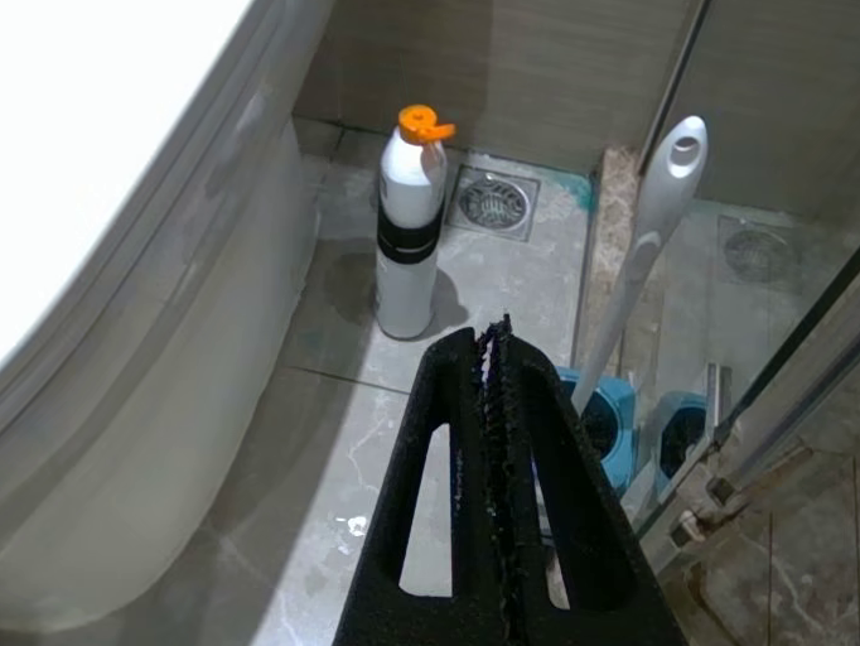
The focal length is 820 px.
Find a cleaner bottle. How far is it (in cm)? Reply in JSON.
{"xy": [412, 158], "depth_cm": 65.6}
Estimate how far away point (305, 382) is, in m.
0.810
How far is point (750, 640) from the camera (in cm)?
67.3
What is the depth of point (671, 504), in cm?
49.6
